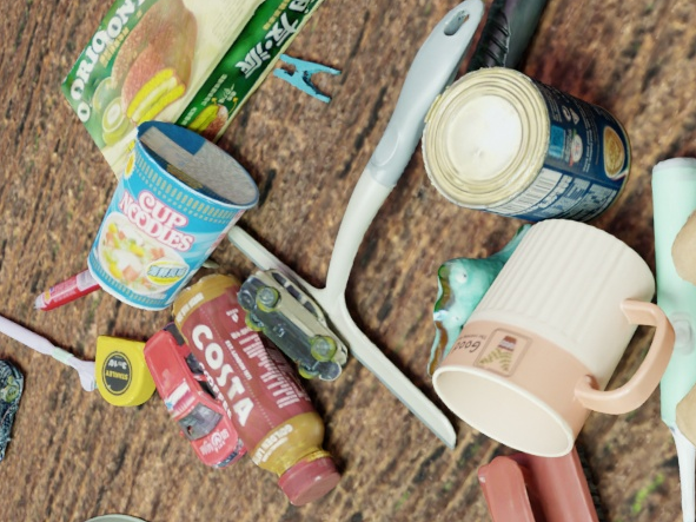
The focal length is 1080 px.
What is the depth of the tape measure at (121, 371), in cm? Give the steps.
Edges: (124, 338), (124, 407)
Physical size ≈ 5.6 cm
Size in the image = 407 − 338 = 69 px
Depth = focal length × physical size / size in the image = 1080 × 5.6 / 69 = 87.7 cm
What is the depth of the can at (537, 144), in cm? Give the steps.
Edges: (421, 145), (629, 145)
Physical size ≈ 11.7 cm
Size in the image = 629 − 421 = 208 px
Depth = focal length × physical size / size in the image = 1080 × 11.7 / 208 = 60.8 cm
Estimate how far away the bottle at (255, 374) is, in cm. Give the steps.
Edges: (195, 282), (320, 497)
Physical size ≈ 17.7 cm
Size in the image = √((320 − 195)² + (497 − 282)²) = 249 px
Depth = focal length × physical size / size in the image = 1080 × 17.7 / 249 = 76.8 cm
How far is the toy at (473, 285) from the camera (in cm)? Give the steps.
Edges: (529, 224), (429, 373)
Physical size ≈ 10.6 cm
Size in the image = √((529 − 429)² + (373 − 224)²) = 179 px
Depth = focal length × physical size / size in the image = 1080 × 10.6 / 179 = 64.0 cm
